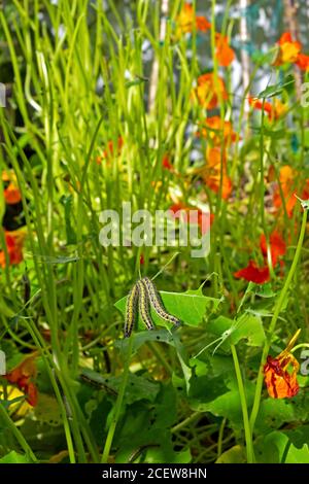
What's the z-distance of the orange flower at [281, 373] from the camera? around 32.2 inches
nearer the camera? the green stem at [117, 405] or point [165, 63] the green stem at [117, 405]
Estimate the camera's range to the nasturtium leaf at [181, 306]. around 32.0 inches
